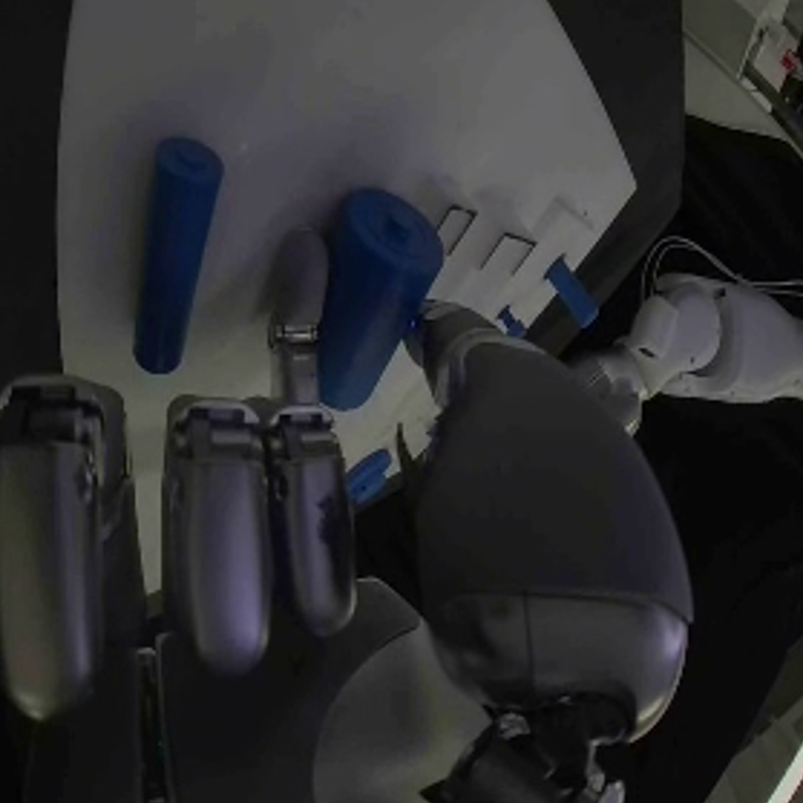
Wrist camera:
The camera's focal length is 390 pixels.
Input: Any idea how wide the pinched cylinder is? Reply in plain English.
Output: Approximately 1.1 inches.
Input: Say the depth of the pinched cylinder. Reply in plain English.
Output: I'd say 4.0 inches.
